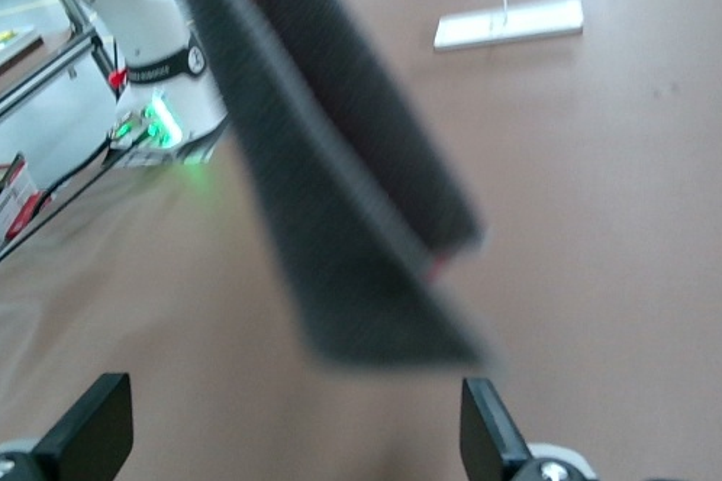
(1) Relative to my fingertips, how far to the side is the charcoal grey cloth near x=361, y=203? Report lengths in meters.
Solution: 0.020 meters to the right
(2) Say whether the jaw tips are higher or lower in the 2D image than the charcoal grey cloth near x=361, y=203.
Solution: lower
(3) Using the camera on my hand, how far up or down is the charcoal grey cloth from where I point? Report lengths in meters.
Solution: 0.046 meters up
